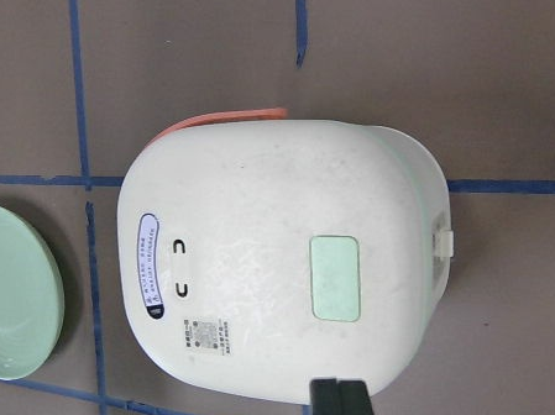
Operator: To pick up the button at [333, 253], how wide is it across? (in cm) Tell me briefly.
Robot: To grasp the button at [333, 253], the gripper must open about 2.5 centimetres.
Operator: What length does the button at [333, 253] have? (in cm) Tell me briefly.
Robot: The real-world length of the button at [333, 253] comes to approximately 4.4 centimetres.
